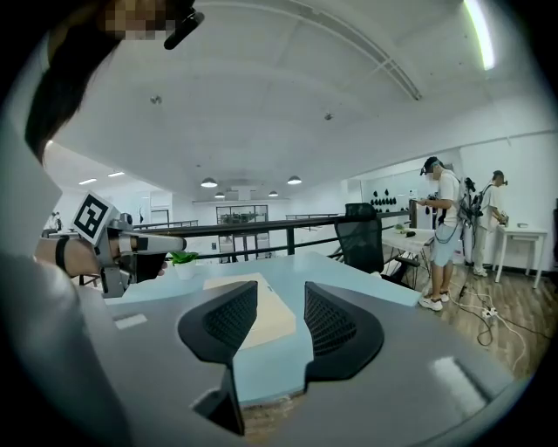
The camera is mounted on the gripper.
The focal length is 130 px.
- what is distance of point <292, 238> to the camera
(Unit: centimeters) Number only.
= 113.9
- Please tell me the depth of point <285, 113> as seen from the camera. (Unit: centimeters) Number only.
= 274.5
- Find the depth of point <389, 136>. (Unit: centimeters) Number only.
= 233.4
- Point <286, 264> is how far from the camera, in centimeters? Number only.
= 82.3
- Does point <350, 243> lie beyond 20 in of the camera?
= Yes
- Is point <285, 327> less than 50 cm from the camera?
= Yes
